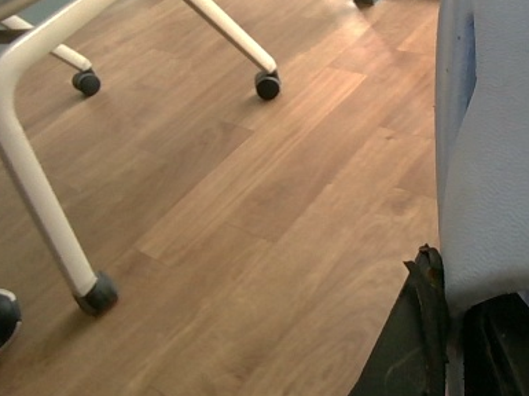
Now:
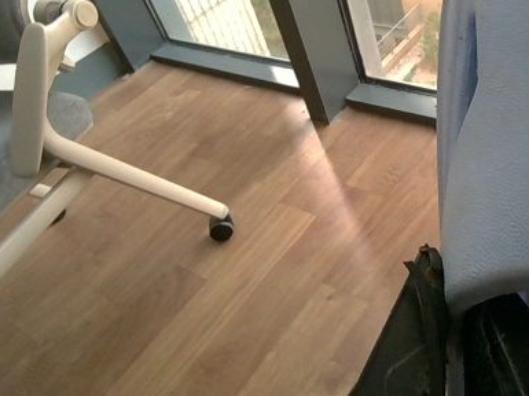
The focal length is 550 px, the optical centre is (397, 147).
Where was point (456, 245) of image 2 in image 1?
on the gripper
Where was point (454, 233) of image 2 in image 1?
on the gripper
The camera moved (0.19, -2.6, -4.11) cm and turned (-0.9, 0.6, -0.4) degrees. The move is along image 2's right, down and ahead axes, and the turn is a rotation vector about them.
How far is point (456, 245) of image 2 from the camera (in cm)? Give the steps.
Same point in image 1: it moves with the camera, so can't triangulate
Depth ≈ 8.1 cm
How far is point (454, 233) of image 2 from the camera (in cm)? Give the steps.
Same point in image 1: it moves with the camera, so can't triangulate
Depth ≈ 8.3 cm
